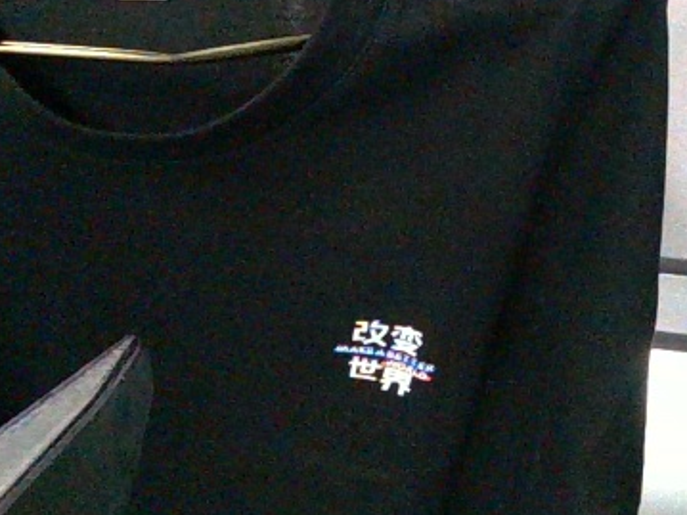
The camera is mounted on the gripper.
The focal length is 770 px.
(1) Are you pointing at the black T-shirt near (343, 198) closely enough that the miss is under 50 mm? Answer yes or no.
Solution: no
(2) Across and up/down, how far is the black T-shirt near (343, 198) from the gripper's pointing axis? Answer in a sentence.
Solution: It's 24 mm left and 72 mm down.
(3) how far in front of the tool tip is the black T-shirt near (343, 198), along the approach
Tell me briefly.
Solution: 191 mm.
